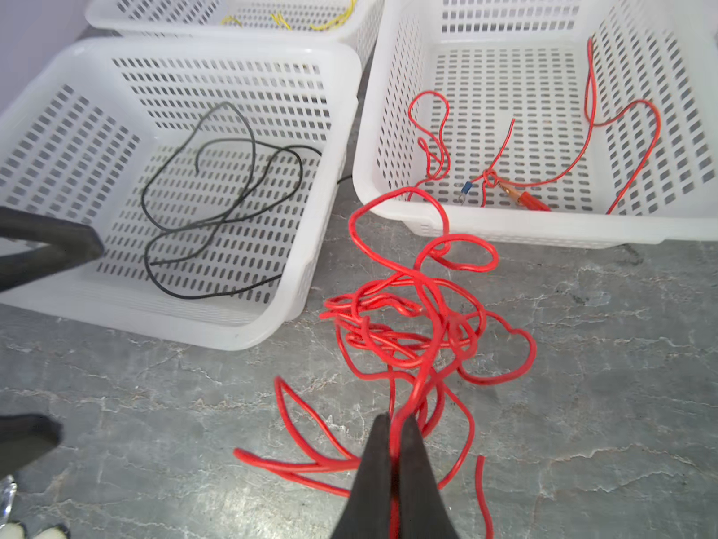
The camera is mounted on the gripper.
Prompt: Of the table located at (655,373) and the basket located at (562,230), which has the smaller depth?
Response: The basket.

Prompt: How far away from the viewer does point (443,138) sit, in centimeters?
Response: 33.7 cm.

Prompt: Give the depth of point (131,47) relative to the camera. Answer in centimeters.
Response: 34.2 cm.

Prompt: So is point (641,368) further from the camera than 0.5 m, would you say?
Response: No.

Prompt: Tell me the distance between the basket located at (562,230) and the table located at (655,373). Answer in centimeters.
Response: 16.1 cm.

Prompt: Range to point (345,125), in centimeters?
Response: 24.0 cm.

